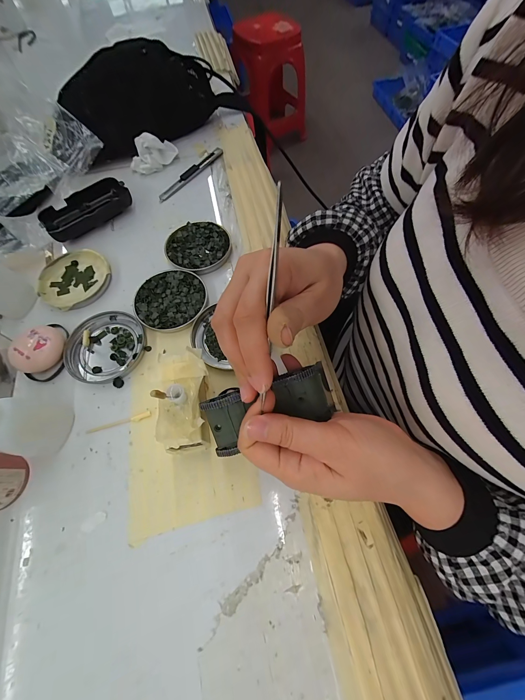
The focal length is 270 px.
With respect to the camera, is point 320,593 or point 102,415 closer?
point 320,593

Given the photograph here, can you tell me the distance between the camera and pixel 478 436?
16.2cm

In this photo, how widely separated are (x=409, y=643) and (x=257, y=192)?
18.39 inches

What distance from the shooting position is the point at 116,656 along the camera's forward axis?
0.614 feet

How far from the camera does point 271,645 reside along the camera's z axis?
189mm

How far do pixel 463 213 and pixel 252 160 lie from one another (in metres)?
0.353

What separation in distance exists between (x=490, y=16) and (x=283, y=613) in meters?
0.425

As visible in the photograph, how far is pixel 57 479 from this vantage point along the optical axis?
0.235 metres

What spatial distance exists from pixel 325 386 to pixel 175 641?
8.13 inches

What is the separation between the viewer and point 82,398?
0.873 feet

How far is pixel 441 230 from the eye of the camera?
19.0 cm

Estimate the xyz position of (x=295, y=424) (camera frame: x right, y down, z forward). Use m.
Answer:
(0.021, 0.047, 0.175)

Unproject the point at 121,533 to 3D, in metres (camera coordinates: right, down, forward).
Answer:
(-0.112, 0.146, 0.218)

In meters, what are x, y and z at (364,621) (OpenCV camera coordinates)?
(0.069, 0.185, 0.186)

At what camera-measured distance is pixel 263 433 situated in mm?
175

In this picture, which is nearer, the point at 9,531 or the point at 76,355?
the point at 9,531

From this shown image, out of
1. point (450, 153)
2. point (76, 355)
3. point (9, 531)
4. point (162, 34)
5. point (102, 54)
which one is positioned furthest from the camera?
point (162, 34)

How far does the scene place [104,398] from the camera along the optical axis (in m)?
0.266

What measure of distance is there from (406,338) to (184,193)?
0.362m

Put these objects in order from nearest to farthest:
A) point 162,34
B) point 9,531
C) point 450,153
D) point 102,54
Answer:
1. point 450,153
2. point 9,531
3. point 102,54
4. point 162,34

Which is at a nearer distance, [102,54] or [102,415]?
[102,415]

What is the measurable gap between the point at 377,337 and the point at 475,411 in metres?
0.102

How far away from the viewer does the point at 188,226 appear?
0.345 m
